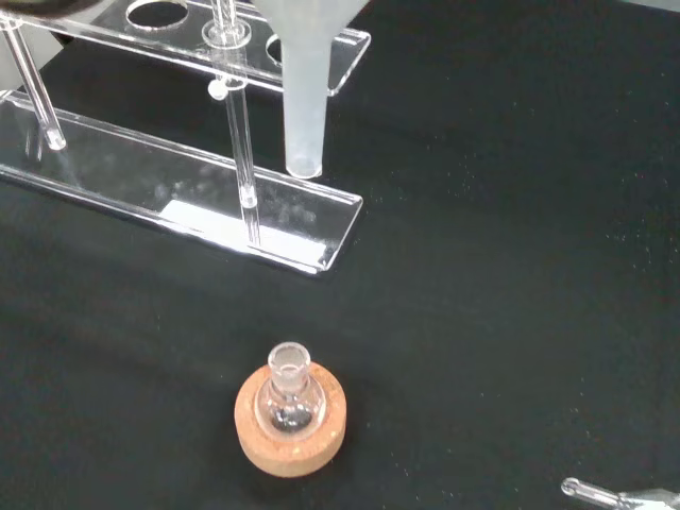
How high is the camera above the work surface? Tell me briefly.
It's 44.9 cm up.
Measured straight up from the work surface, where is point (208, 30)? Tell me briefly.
It's 19.6 cm up.
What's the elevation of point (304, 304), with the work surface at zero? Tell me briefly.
Its height is 0.0 cm.
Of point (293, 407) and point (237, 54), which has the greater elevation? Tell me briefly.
Point (237, 54) is higher.
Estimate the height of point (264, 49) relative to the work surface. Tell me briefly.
Its height is 18.8 cm.
